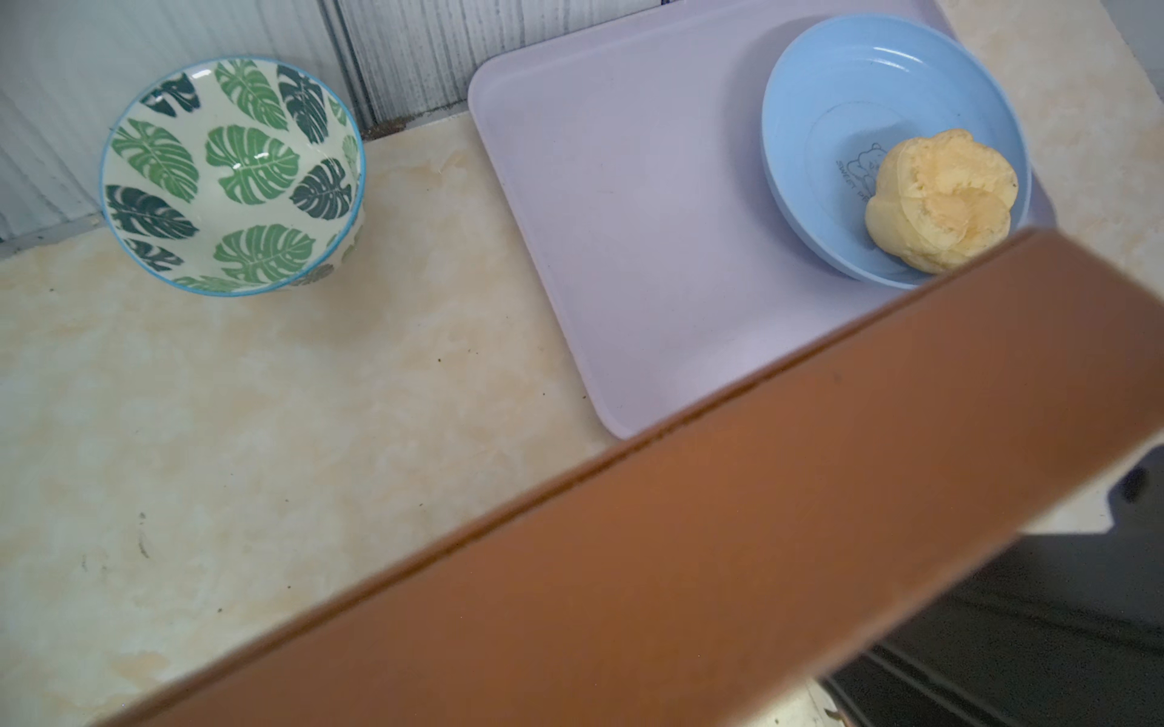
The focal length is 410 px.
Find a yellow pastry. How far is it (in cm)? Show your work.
Pixel: (947, 183)
Edge pixels: (920, 269), (967, 131)
Apparent span = √((967 − 920)² + (269 − 131)²) = 146 px
Actual span ≈ 9.3 cm
Depth = focal length × actual span ÷ apparent span = 410 × 9.3 ÷ 146 = 26.1 cm
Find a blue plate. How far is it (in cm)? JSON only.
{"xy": [870, 82], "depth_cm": 31.2}
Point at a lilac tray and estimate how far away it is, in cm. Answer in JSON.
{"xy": [616, 114], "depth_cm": 29.1}
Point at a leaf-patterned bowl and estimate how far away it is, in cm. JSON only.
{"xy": [232, 160], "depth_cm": 23.6}
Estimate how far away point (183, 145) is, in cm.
21.8
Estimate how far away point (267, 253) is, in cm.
24.1
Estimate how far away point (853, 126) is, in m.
0.31
